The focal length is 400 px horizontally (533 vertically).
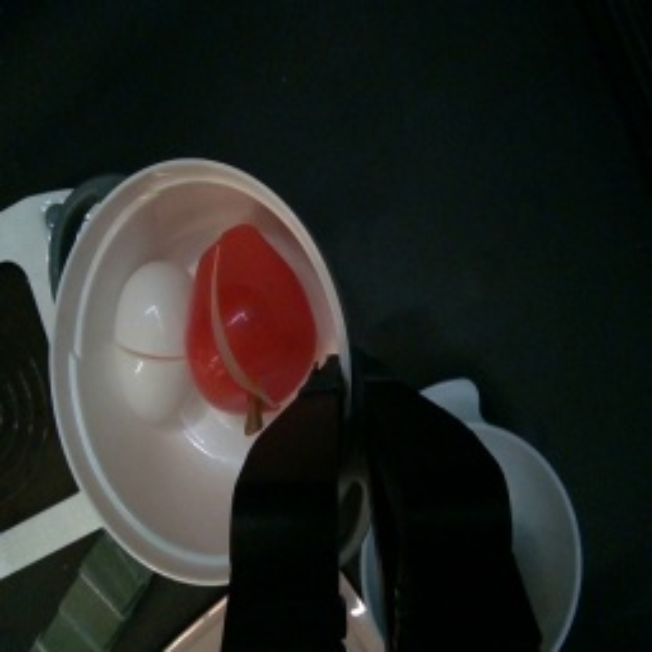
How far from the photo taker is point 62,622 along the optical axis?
0.246 meters

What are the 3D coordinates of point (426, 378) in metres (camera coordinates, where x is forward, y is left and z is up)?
(0.254, -0.063, -0.026)

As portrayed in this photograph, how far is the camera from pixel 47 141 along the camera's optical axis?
0.253m

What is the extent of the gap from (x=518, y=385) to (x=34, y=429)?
11.96 inches

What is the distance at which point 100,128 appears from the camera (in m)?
0.253

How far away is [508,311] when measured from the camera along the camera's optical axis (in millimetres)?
253

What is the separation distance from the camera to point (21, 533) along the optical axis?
24.6 cm

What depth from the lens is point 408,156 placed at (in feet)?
0.828

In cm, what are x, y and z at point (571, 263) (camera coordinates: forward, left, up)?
(25.3, -15.5, 2.9)

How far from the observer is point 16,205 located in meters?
0.241

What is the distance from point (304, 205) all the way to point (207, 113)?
7.5 centimetres

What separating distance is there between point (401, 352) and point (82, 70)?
0.244m

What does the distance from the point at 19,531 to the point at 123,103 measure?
211mm

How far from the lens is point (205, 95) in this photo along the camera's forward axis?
252 millimetres

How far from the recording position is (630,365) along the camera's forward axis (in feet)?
0.830

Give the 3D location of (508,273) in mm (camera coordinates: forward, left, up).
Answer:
(253, -114, 24)

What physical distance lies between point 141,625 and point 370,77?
0.296m
